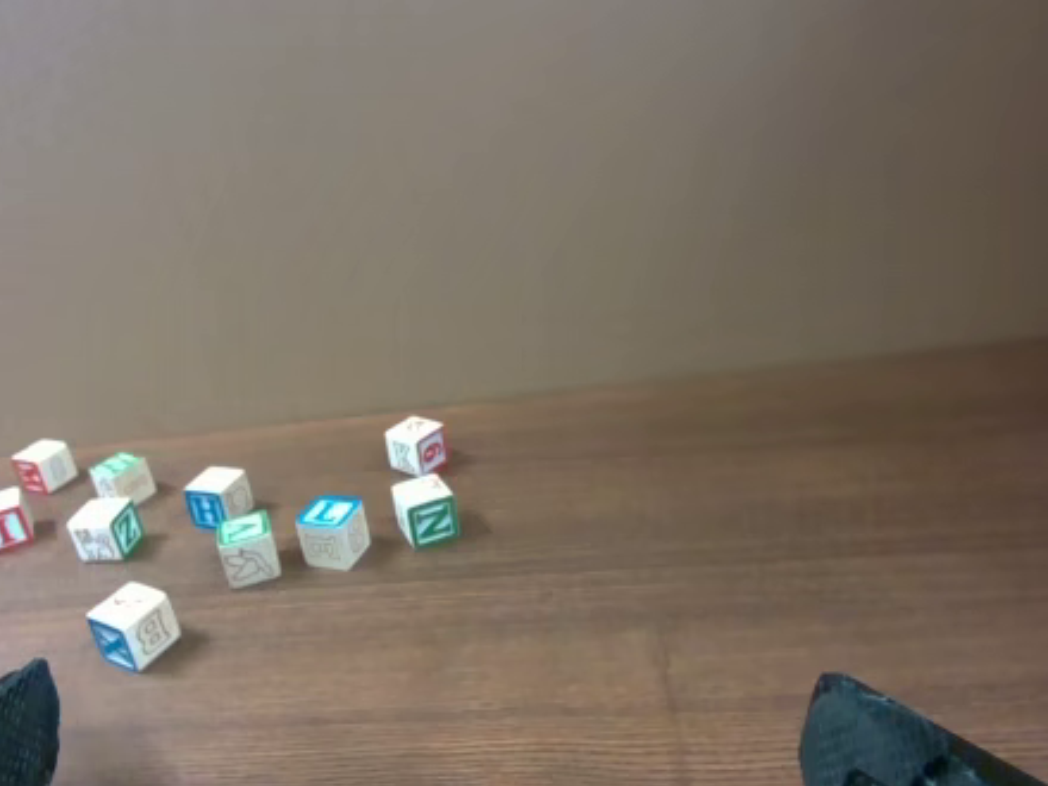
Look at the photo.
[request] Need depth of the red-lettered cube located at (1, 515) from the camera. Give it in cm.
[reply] 51.7 centimetres
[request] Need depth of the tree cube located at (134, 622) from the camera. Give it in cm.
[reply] 38.3 centimetres
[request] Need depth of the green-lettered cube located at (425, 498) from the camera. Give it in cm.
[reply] 45.1 centimetres
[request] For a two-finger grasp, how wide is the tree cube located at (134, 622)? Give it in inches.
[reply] 1.7 inches
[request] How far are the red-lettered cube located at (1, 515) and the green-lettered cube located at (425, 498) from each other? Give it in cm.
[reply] 29.4 centimetres
